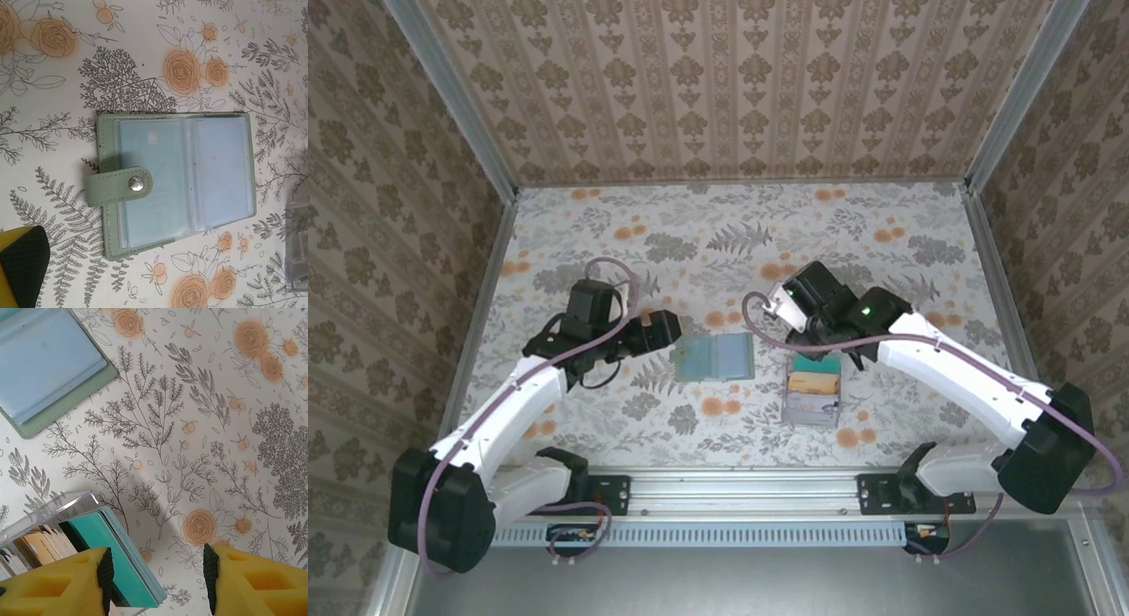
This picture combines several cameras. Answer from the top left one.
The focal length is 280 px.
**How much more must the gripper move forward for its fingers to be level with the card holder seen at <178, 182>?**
It's 4.7in.

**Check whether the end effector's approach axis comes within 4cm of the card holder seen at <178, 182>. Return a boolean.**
False

